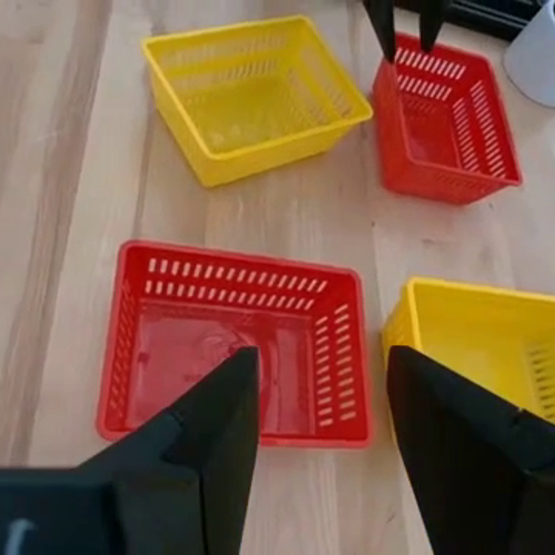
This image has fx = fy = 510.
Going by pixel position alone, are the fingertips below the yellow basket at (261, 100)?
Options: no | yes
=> yes
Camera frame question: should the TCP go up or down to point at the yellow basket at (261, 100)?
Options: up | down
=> up
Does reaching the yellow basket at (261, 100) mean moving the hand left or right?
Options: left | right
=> left
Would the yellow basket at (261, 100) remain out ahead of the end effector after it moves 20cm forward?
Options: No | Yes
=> Yes
